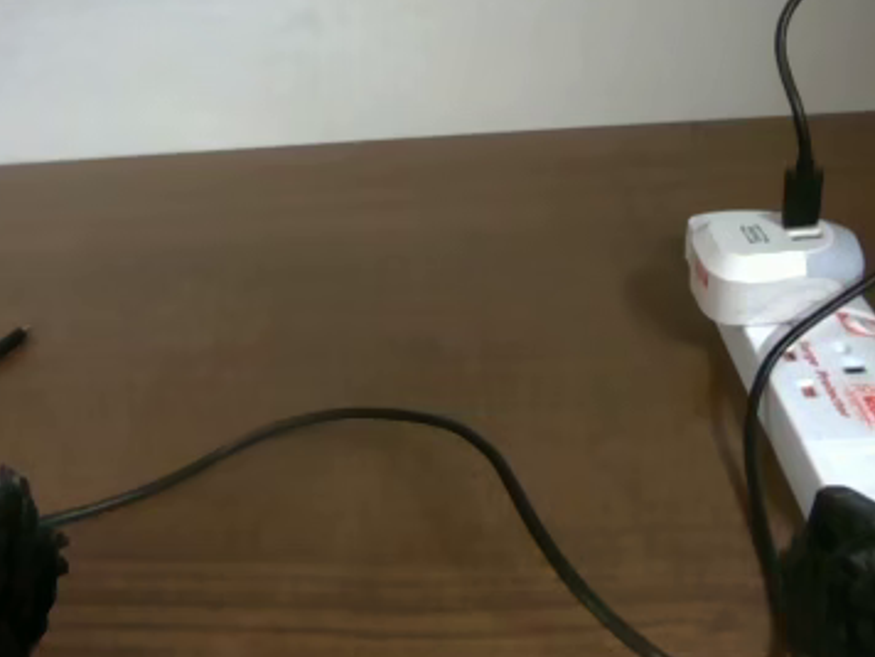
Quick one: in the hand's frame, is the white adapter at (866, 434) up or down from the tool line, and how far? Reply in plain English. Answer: The TCP, moving up or down in the end effector's frame to center on the white adapter at (866, 434), needs to go 4.7 in down.
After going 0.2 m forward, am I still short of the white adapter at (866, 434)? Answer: No.
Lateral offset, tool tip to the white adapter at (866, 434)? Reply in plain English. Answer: Centering the tool tip on the white adapter at (866, 434) calls for a sideways translation of 6.4 in to the right.
